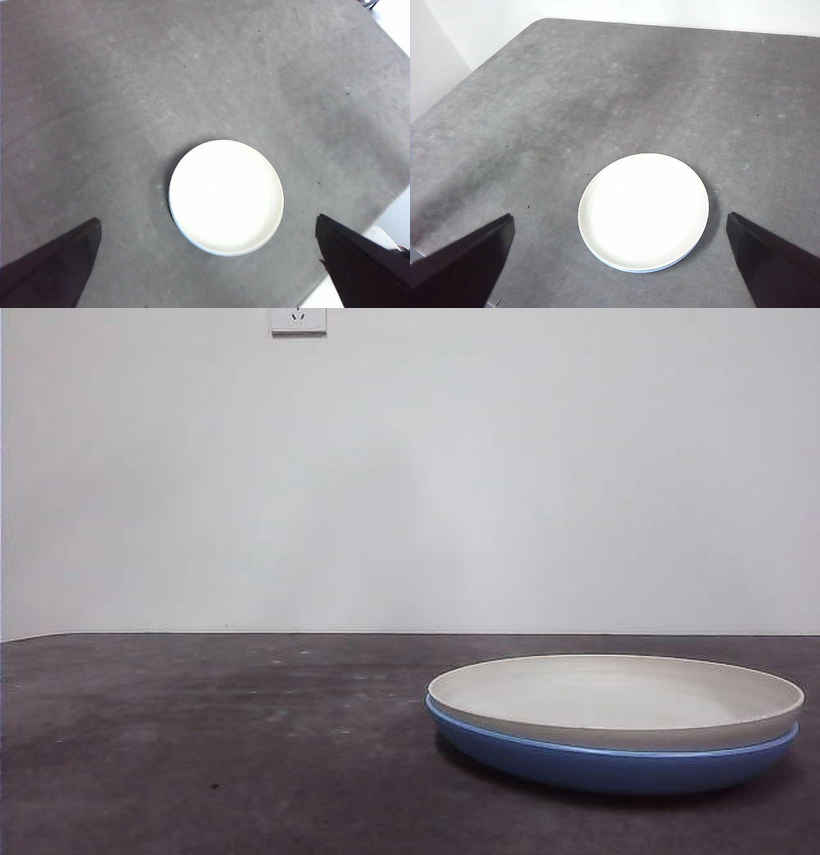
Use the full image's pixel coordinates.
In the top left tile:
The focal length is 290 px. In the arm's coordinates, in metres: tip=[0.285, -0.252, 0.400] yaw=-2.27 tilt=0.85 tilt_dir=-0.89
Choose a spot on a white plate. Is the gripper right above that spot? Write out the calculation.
White plate: pixel (226, 196)
Going straight down, the gripper lands at: (161, 281)
Error right in the image ~ 0.104 m
Error up in the image ~ 0.137 m
Image right, in the arm's axes = (cos(yaw), sin(yaw)) = (cos(-2.27), sin(-2.27)) = (-0.644, -0.765)
Image up, in the arm's axes = (-sin(yaw), cos(yaw)) = (0.765, -0.644)
Move = error right * image right + error up * image up = 0.104 * (-0.644, -0.765) + 0.137 * (0.765, -0.644) = (0.038, -0.168) m
Target = tip + move = (0.285, -0.252) + (0.038, -0.168) = (0.323, -0.420) m
Distance to move = sqrt(0.038**2 + (-0.168)**2) = 0.172 m
Lined up (within 0.02 m)? 0.172 >= 0.02, so no
